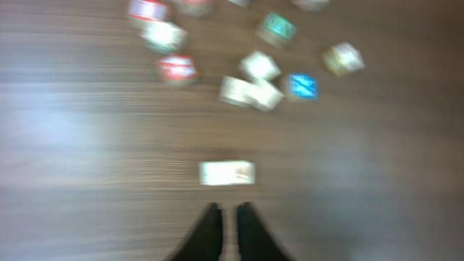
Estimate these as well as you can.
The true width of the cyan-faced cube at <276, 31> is 5 cm.
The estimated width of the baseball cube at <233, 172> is 3 cm.
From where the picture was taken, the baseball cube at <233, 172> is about 32 cm away.
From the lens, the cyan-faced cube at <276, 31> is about 35 cm away.
